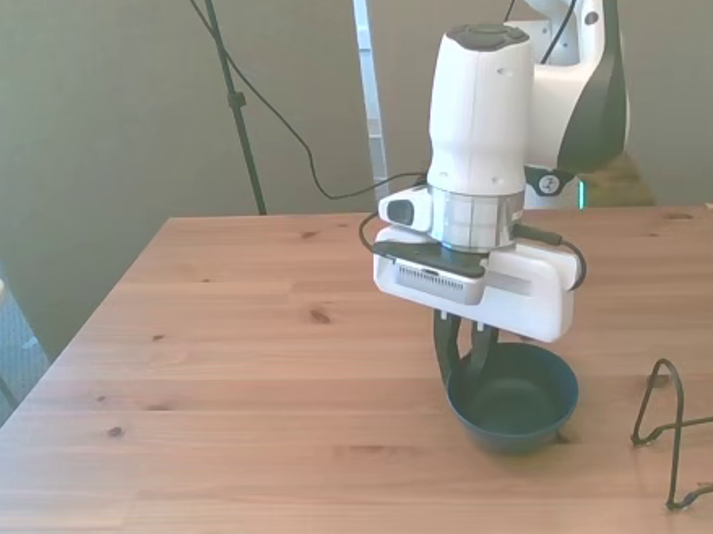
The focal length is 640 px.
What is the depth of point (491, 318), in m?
0.578
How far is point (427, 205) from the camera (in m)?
0.552
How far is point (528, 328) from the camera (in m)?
0.561
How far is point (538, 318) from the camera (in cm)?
55.3
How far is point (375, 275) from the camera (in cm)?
63.3
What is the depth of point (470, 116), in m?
0.503
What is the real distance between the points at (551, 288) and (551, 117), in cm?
15.5
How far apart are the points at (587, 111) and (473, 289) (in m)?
0.189
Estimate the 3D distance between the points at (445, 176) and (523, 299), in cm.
12.7
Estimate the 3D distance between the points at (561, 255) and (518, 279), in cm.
4.3
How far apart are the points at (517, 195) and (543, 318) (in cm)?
10.9
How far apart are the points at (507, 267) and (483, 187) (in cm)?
7.5
